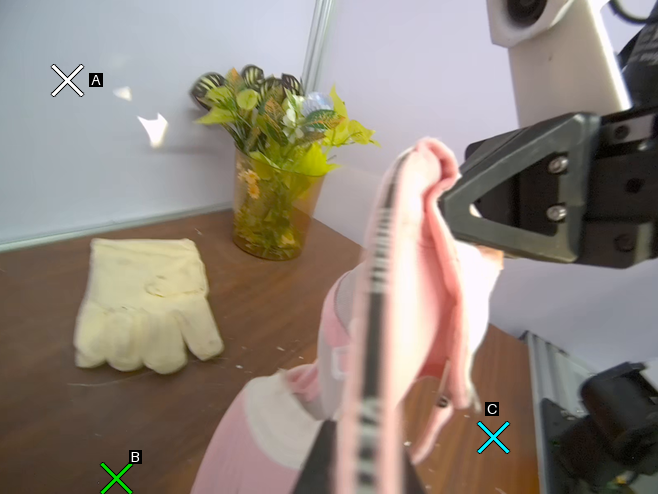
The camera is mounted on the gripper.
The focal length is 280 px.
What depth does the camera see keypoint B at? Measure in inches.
8.8
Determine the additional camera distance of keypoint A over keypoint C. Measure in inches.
2.4
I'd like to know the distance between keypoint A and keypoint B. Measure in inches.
17.2
